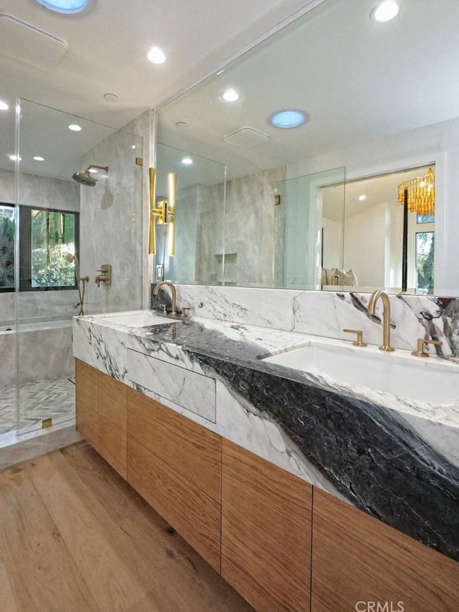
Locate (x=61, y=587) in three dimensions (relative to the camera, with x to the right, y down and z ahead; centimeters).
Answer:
(-59, 99, 113)

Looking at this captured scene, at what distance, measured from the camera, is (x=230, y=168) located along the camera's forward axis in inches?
73.2

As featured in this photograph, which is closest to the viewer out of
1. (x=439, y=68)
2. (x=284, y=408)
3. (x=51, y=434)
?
(x=284, y=408)

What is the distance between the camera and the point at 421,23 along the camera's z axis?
3.67ft

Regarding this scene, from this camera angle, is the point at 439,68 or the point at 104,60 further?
the point at 104,60

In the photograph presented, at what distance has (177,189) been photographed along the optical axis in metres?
2.20

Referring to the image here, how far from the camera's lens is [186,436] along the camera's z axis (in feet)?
3.68

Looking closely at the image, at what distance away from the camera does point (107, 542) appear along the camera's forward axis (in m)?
1.32

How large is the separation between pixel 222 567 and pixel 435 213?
1.34 meters

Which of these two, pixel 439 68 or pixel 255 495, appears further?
pixel 439 68

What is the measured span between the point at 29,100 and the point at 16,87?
143 millimetres

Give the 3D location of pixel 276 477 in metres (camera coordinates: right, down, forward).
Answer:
(0.12, 0.45, 0.83)

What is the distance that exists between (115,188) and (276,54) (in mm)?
1616

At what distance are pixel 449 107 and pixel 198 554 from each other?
1.88 metres

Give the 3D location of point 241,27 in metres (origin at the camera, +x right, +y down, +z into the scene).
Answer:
(0.06, -1.32, 1.52)

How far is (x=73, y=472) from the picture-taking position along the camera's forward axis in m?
1.80

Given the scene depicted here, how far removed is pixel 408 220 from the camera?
45.2 inches

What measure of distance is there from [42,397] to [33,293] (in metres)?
0.87

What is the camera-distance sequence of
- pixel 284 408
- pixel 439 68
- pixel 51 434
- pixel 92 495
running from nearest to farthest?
pixel 284 408 < pixel 439 68 < pixel 92 495 < pixel 51 434

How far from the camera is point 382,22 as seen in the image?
3.93ft

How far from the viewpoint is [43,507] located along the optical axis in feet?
4.99

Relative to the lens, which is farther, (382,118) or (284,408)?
(382,118)

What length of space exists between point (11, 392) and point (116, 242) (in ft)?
5.12
